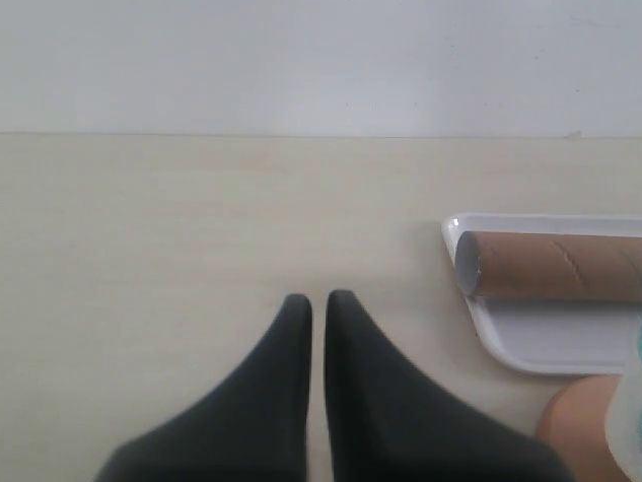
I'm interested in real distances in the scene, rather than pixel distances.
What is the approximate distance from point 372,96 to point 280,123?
0.417ft

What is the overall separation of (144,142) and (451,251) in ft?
1.397

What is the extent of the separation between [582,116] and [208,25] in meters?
0.498

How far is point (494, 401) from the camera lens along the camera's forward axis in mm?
330

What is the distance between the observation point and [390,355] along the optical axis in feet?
0.286

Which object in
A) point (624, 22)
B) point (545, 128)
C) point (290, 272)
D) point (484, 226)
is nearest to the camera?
point (290, 272)

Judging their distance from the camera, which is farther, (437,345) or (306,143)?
(306,143)

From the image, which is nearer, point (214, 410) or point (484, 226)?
point (214, 410)

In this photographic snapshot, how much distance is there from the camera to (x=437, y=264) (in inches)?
17.65

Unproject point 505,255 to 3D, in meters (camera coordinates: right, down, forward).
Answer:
(0.139, 0.010, 0.379)

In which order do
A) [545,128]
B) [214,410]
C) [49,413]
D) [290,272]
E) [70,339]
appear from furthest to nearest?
1. [545,128]
2. [290,272]
3. [70,339]
4. [49,413]
5. [214,410]

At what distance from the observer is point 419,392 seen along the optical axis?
75 millimetres

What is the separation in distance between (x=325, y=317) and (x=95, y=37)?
45.8 cm

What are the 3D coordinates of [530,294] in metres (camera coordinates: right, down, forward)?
(0.161, 0.041, 0.388)

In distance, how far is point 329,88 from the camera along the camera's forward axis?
637 mm

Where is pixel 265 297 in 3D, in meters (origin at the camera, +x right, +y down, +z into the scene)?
(-0.045, 0.046, 0.408)

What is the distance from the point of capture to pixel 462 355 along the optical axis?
1.185 ft

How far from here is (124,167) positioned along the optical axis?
0.593m

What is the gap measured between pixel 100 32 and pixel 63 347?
40.6 cm

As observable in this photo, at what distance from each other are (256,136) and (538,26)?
377 mm

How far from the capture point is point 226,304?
0.401 metres

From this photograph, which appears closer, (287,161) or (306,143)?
(287,161)

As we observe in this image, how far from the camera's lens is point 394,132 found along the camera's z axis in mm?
674
